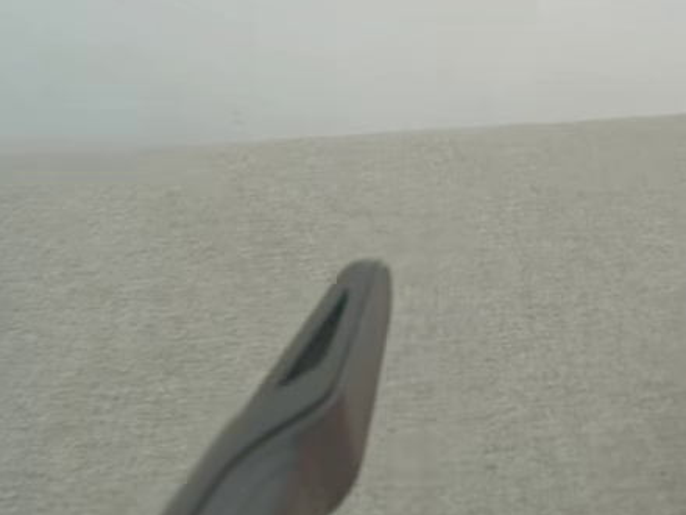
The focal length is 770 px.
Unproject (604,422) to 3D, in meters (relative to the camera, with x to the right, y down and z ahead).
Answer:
(0.091, 0.058, 0.258)

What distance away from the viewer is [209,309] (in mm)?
340

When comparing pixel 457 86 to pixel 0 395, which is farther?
pixel 457 86

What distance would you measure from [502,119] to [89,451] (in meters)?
0.448

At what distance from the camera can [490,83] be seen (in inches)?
24.26

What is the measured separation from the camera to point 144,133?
67.3 cm

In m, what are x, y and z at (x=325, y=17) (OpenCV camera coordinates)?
(-0.012, -0.185, 0.602)

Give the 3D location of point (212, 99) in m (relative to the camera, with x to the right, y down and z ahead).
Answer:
(-0.100, -0.129, 0.651)

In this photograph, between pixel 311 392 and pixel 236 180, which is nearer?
pixel 311 392

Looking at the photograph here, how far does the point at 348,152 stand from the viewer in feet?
1.507

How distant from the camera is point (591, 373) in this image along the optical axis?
27.5cm

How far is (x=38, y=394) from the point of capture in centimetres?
31.4

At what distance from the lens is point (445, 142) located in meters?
0.458

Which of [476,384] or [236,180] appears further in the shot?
[236,180]

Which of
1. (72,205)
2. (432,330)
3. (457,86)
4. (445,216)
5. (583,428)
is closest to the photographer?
(583,428)

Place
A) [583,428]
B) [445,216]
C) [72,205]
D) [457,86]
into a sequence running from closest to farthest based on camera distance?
[583,428]
[445,216]
[72,205]
[457,86]

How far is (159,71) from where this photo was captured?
64.1cm

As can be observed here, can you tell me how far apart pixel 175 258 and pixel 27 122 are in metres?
0.363

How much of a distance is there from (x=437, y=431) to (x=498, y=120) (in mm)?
420

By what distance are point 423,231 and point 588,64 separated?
0.315 meters

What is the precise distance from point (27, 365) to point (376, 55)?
1.241 ft

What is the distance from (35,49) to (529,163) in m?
0.415

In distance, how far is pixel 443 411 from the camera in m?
0.274
